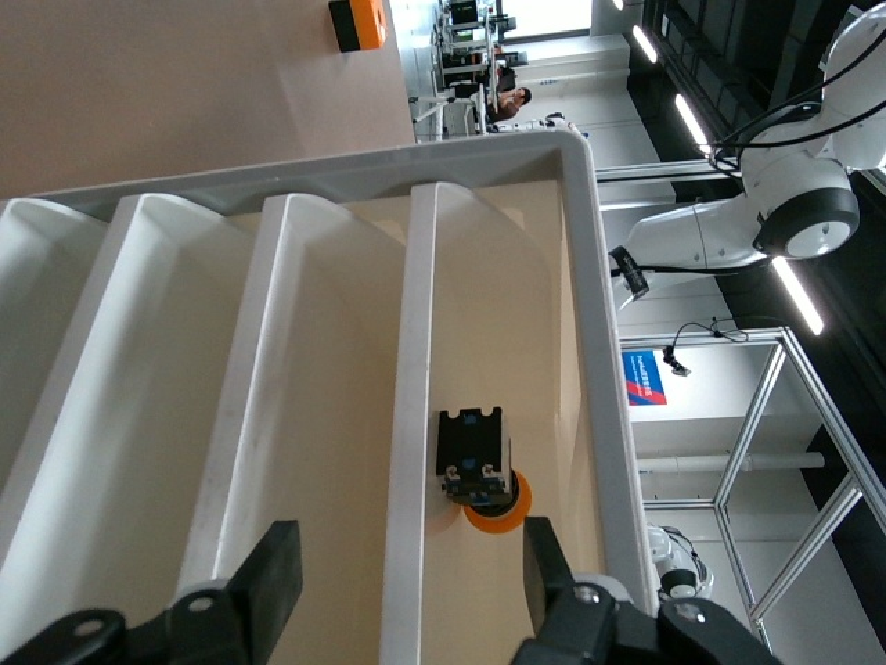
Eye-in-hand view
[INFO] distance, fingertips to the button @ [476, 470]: 7.2 centimeters.
